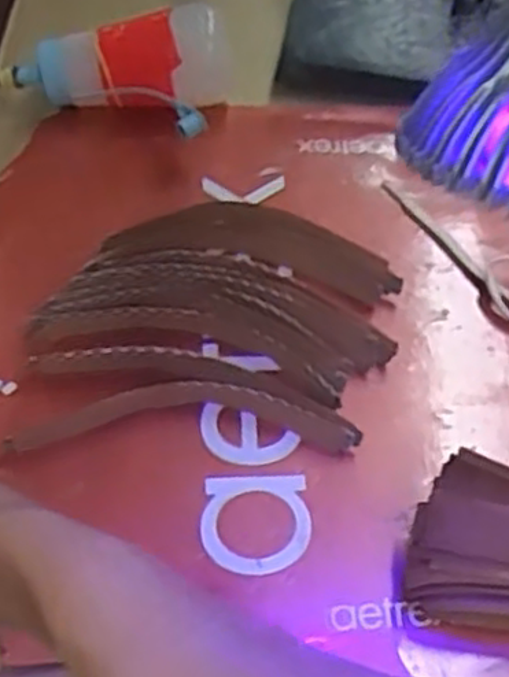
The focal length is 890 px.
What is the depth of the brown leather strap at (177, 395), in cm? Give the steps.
Opposite edges: (10, 437), (362, 437)
True span ≈ 18.9 cm
Apparent span = 362 - 10 = 352 px
Depth = focal length · true span / apparent span = 890 · 18.9 / 352 = 47.8 cm
